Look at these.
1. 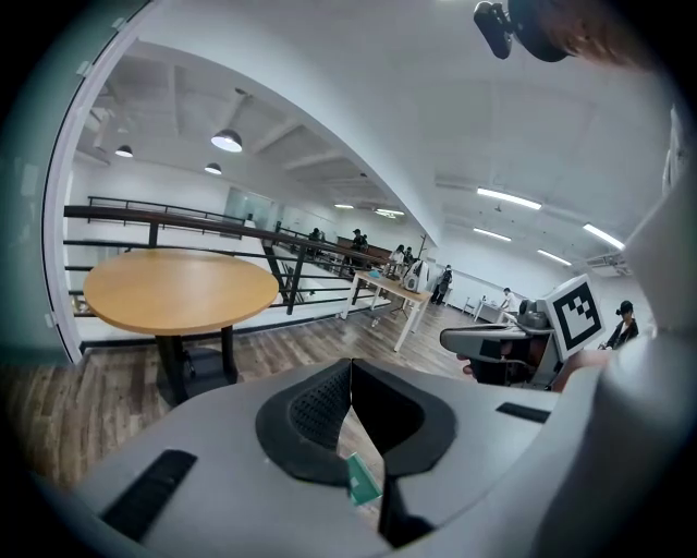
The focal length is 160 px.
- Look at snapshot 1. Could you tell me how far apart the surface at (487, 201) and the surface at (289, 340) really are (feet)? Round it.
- About 19 feet.
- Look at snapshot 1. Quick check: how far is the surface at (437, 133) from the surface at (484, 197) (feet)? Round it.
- About 8 feet.
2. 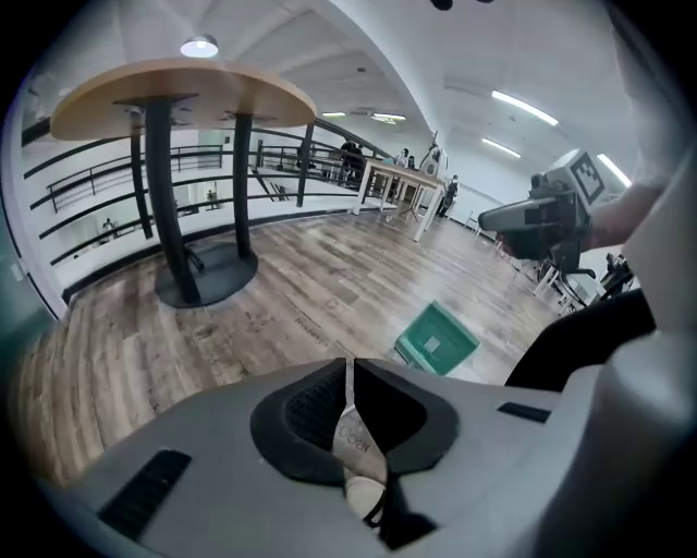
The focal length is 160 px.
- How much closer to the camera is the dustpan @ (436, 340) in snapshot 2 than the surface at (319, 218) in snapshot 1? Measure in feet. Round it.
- 21 feet.
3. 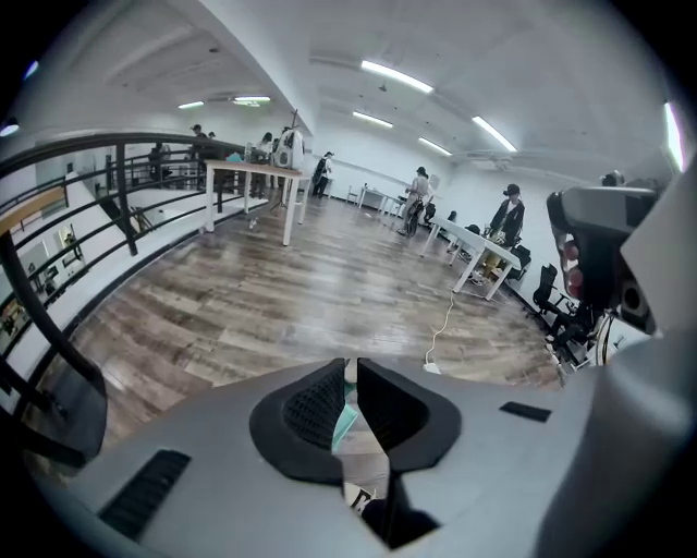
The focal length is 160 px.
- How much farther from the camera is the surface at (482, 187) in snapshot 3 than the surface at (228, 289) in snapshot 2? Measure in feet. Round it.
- 12 feet.
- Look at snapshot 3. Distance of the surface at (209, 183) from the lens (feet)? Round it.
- About 4 feet.
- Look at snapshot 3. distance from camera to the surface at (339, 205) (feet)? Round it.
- About 17 feet.
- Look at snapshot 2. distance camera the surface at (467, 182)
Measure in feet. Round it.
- About 16 feet.
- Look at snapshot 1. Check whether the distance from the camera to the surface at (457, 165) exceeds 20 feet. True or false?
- False.
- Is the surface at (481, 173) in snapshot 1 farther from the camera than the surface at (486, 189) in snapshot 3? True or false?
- False.
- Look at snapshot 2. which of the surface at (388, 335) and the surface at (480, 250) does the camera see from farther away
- The surface at (480, 250).
